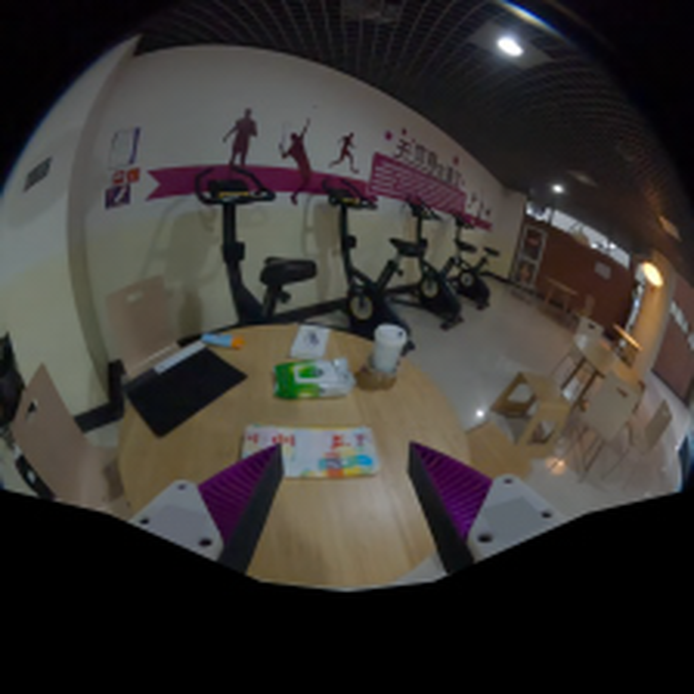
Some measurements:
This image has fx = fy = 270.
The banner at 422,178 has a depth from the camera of 121.6 inches.
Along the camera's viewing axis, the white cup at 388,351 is 29.6 inches out.
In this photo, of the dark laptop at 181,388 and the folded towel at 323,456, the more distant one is the dark laptop.
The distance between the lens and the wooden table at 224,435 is 21.5 inches.
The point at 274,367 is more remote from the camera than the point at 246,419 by 6.1 inches.
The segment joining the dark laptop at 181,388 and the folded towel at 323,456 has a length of 16.7 inches.
